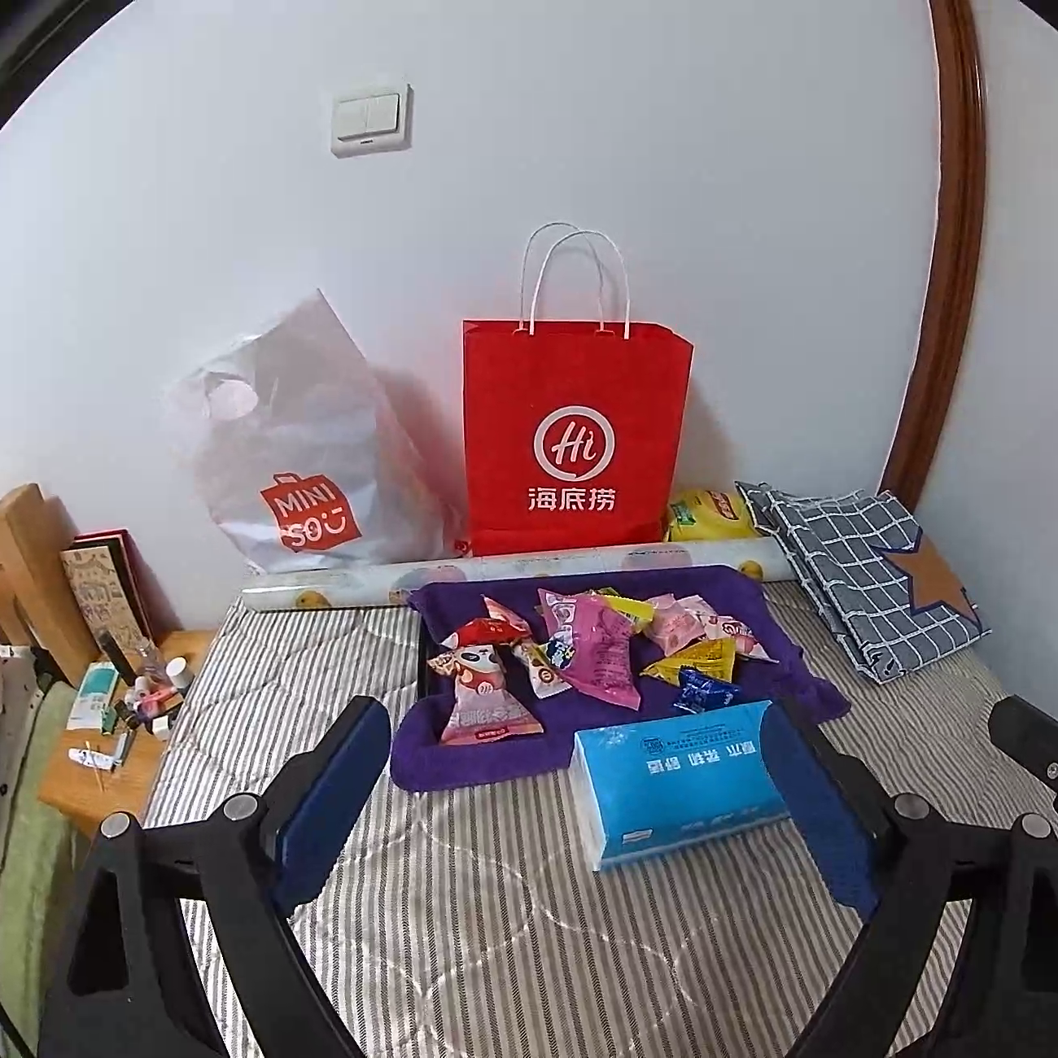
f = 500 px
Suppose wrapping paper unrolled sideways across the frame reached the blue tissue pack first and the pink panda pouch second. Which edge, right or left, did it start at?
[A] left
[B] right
[B]
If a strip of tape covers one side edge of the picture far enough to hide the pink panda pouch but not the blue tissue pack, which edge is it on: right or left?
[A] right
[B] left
[B]
